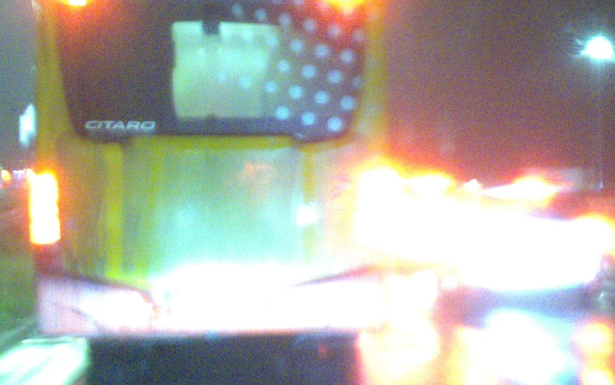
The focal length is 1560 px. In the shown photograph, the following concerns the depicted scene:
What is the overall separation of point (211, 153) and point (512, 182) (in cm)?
802

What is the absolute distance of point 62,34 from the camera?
35.2 ft

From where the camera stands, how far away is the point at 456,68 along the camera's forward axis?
58.5m

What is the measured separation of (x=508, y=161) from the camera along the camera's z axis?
58.9 ft

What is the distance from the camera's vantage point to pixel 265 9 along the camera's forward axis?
1077 centimetres

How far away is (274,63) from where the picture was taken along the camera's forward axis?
10.8 meters

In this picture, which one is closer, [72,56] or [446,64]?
[72,56]

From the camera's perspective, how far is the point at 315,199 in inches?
423

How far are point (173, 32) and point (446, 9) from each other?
48.3m

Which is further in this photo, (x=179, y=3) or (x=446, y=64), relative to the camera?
(x=446, y=64)

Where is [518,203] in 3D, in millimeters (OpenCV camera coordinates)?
(2442, 128, 18074)

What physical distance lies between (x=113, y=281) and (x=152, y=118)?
114 cm

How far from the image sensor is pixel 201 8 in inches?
422

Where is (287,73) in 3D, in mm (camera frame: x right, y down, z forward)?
(-139, -806, 10724)

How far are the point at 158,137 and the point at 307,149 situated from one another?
102 cm

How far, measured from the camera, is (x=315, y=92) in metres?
10.7

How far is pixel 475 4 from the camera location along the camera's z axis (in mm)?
58296

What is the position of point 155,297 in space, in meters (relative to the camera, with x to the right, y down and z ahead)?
(-1.04, 0.72, 10.73)

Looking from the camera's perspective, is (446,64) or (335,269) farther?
(446,64)

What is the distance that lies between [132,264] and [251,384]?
1158 mm

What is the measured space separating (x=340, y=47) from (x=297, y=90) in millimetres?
415
